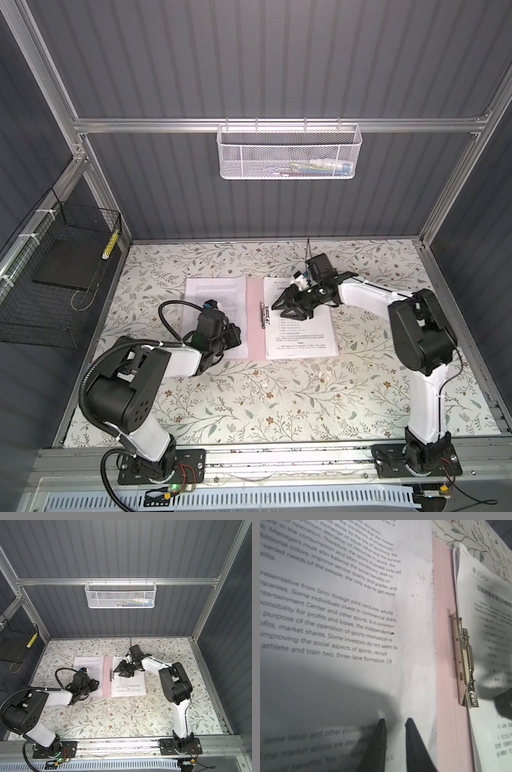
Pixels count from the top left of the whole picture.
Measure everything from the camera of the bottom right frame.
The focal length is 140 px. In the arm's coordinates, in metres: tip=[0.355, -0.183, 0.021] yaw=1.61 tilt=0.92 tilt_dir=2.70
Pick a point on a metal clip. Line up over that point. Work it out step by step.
Metal clip: at (464, 662)
Spot straight below the gripper: (388, 726)
Gap right in the image ≈ 0.085 m
Gap up in the image ≈ 0.051 m
Image right, in the arm's axes = (cos(yaw), sin(yaw)) = (cos(1.61), sin(1.61)) = (-0.039, 0.999)
Image up, in the arm's axes = (-sin(yaw), cos(yaw)) = (-0.999, -0.039)
Move = gap right × image right + gap up × image up = 0.085 × (-0.039, 0.999) + 0.051 × (-0.999, -0.039) = (-0.054, 0.083) m
New position = tip + move = (0.355, -0.183) + (-0.054, 0.083) = (0.301, -0.100) m
Distance to move = √((-0.054)² + 0.083²) = 0.099 m
Lined up before the move (within 0.02 m)? 0.099 ≥ 0.02, so no
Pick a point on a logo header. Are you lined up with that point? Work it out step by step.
Logo header: at (481, 574)
Spot straight below the gripper: (388, 726)
Gap right in the image ≈ 0.164 m
Gap up in the image ≈ 0.196 m
Image right, in the arm's axes = (cos(yaw), sin(yaw)) = (cos(1.61), sin(1.61)) = (-0.039, 0.999)
Image up, in the arm's axes = (-sin(yaw), cos(yaw)) = (-0.999, -0.039)
Move = gap right × image right + gap up × image up = 0.164 × (-0.039, 0.999) + 0.196 × (-0.999, -0.039) = (-0.202, 0.156) m
New position = tip + move = (0.355, -0.183) + (-0.202, 0.156) = (0.153, -0.027) m
Distance to move = √((-0.202)² + 0.156²) = 0.255 m
Lined up (within 0.02 m)? 0.255 ≥ 0.02, so no
